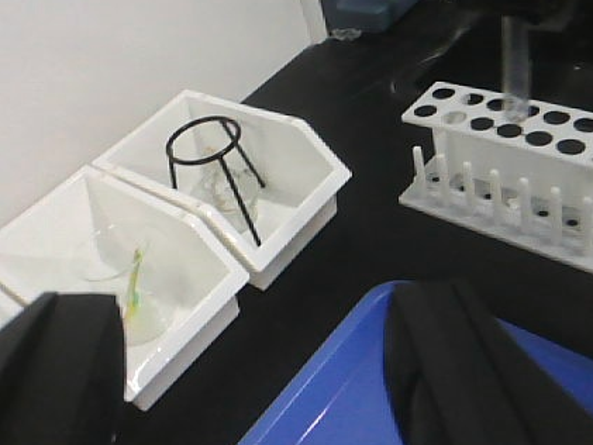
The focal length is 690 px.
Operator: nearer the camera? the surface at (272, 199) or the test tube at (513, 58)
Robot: the test tube at (513, 58)
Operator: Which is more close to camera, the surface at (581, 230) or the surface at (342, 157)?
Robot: the surface at (581, 230)
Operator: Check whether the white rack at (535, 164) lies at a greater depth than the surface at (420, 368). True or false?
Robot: true
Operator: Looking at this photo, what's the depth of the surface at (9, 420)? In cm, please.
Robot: 8.6 centimetres
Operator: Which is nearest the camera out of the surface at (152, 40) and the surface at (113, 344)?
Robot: the surface at (113, 344)
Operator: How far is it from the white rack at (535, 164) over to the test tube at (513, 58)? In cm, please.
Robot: 9.8 centimetres
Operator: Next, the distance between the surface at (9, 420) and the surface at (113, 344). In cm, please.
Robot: 2.6 centimetres
